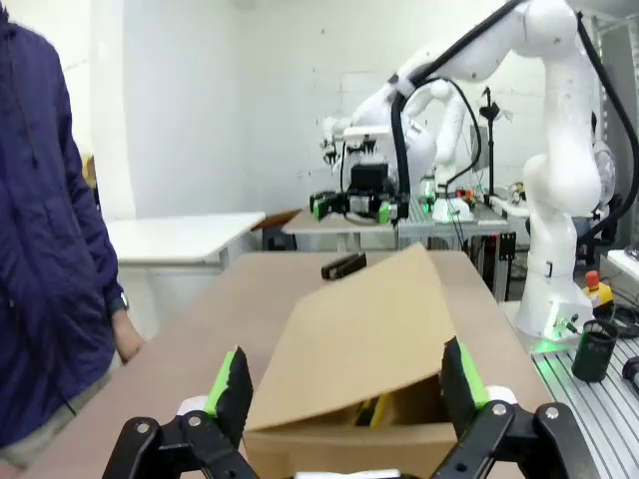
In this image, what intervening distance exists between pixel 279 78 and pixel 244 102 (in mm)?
399

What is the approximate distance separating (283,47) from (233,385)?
344.6cm

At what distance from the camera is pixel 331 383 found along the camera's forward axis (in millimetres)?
295

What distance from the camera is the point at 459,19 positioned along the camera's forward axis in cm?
271.3

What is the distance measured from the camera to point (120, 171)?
1723mm

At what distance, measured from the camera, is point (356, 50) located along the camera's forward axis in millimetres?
2945

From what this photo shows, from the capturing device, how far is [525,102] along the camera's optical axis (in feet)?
9.373

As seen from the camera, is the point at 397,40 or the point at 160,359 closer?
the point at 160,359

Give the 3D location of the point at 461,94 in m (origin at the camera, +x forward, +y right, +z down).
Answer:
(1.549, 0.683, -0.723)

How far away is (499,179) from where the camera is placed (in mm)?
3106

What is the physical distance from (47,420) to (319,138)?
3129mm

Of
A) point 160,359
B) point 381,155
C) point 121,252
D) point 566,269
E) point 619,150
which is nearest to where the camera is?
point 160,359

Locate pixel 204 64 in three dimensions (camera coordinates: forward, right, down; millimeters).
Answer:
(2427, -876, -1372)

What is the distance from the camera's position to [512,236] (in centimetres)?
169.0

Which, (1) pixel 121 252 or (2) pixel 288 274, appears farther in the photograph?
(1) pixel 121 252

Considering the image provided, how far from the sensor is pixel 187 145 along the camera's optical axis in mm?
2296

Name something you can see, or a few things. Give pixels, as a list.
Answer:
- box (350, 399)

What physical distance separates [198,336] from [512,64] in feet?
11.488
